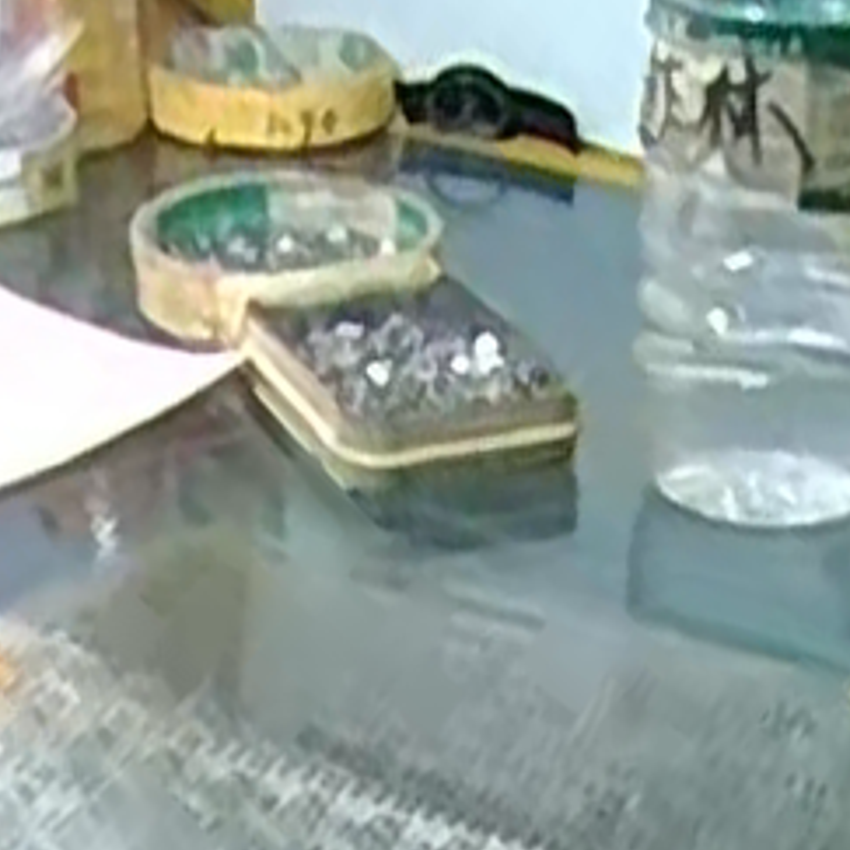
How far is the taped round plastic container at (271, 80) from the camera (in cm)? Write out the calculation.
Edges: (148, 86), (395, 94)
Real size ~ 8.8 cm
Size in the image = sqrt((395 - 148)**2 + (94 - 86)**2) = 247 px
Focal length ~ 2170 px
Distance = focal length * real size / size in the image = 2170 * 8.8 / 247 = 77.3 cm
